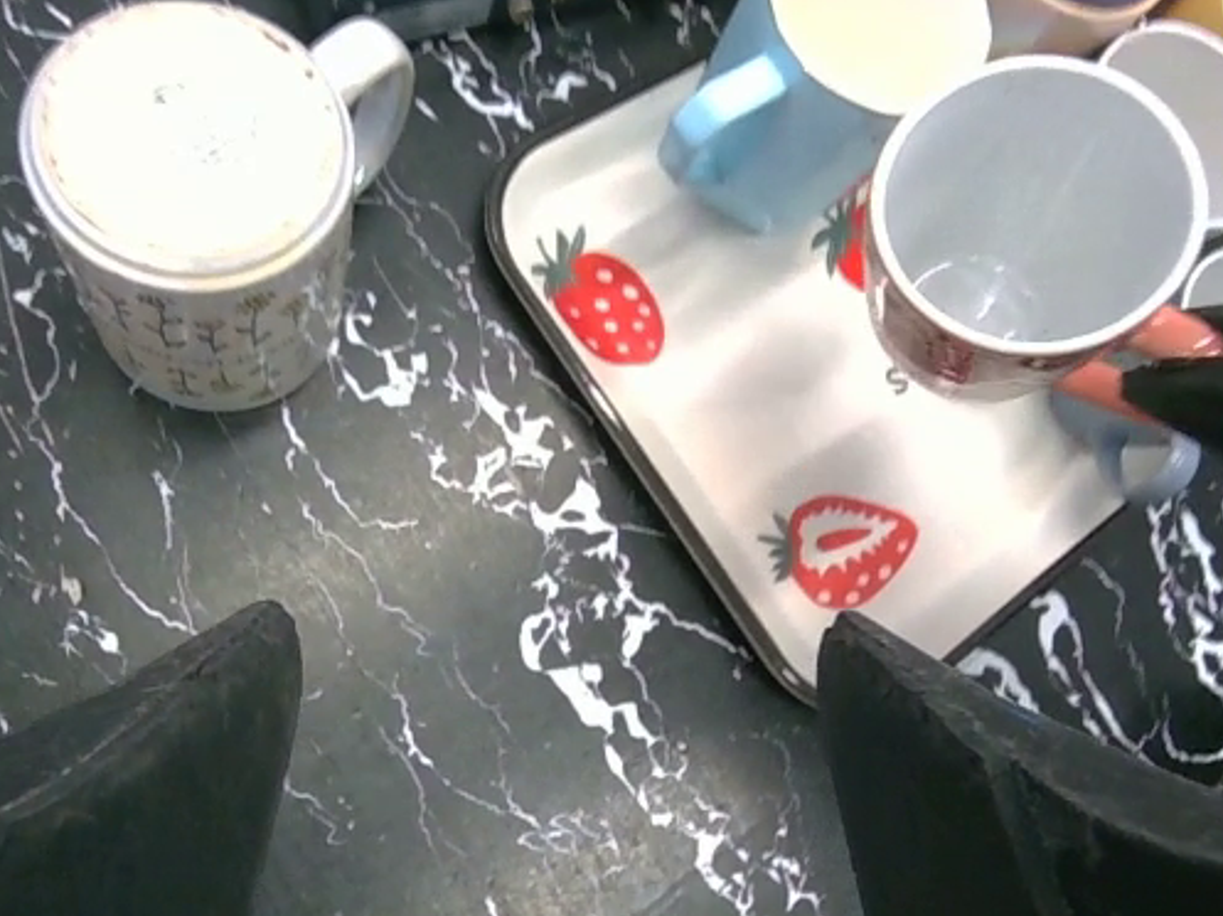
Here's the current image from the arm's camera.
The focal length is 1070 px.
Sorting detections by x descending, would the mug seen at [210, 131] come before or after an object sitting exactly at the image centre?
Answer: after
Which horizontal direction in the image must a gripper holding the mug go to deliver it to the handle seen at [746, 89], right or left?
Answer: right
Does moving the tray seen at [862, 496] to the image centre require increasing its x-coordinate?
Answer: no
